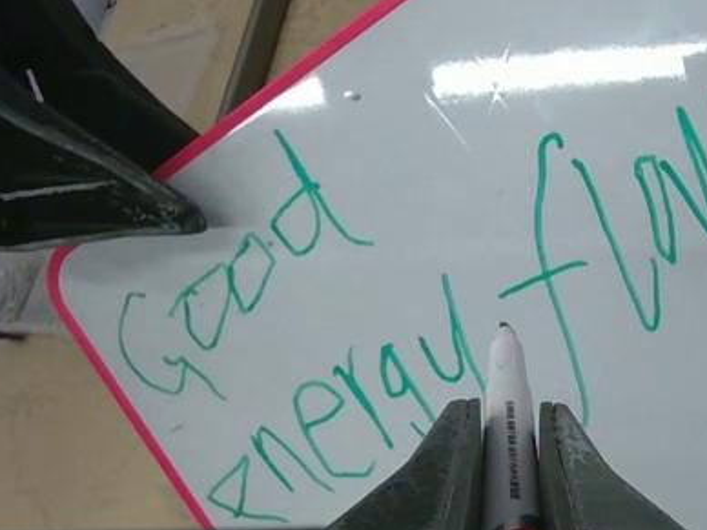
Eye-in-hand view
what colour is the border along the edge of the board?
the border is a pinkish red.
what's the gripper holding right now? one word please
marker
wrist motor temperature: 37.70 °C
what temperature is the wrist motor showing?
the wrist motor is at 37.70 °c.
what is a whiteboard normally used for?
writing and wiping off notes
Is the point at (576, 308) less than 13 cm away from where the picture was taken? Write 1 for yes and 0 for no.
0
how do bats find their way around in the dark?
mostly by echolocation
